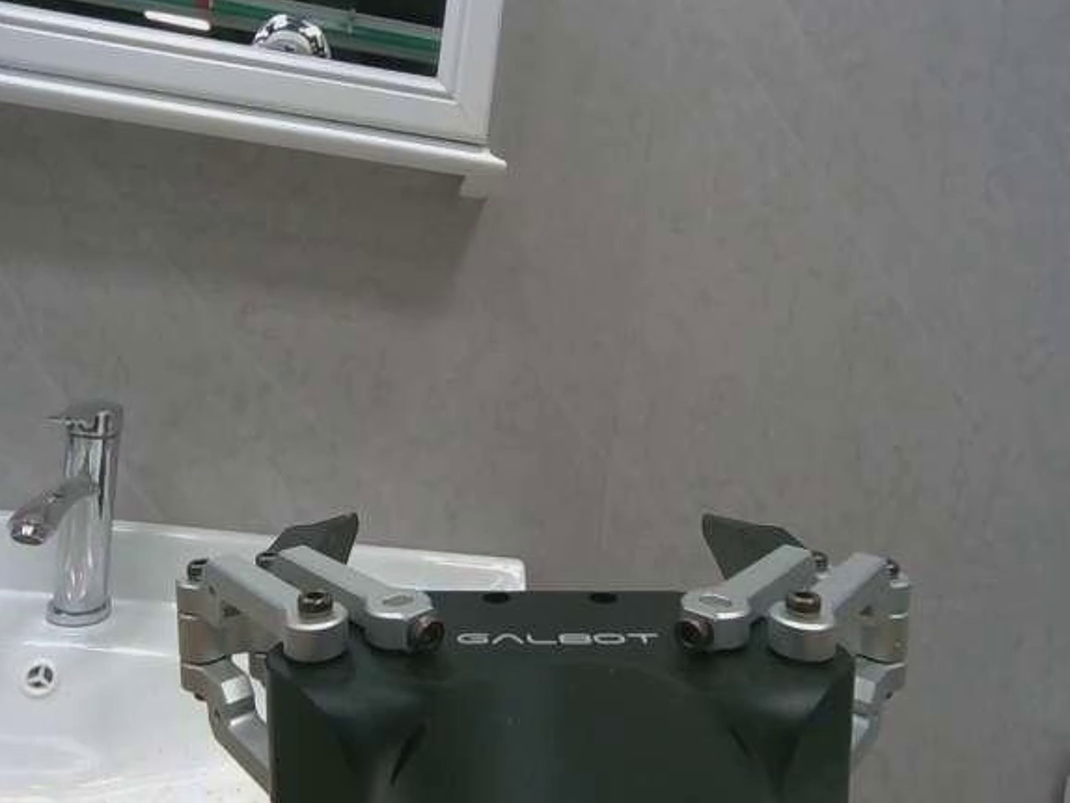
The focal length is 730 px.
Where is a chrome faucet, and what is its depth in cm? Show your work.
Location: (81, 515)
Opposite edges: (56, 622), (68, 410)
Apparent span = √((68 - 56)² + (622 - 410)²) = 212 px
Actual span ≈ 18.8 cm
Distance = focal length × actual span / apparent span = 730 × 18.8 / 212 = 64.7 cm
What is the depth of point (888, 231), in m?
0.793
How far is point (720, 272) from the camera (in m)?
0.771
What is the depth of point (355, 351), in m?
0.724
